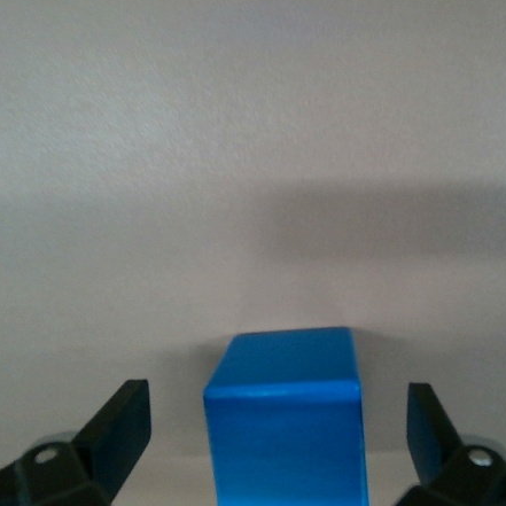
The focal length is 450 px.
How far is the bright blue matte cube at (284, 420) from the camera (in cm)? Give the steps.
True span ~ 5.0 cm
Edge pixels: (208, 425), (362, 415)
Apparent span = sqrt((362 - 208)**2 + (425 - 415)**2) = 154 px
Distance from the camera = focal length * true span / apparent span = 450 * 5.0 / 154 = 14.6 cm
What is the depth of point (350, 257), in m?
0.181
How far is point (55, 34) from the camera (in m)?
0.171
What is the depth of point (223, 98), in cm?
17.3
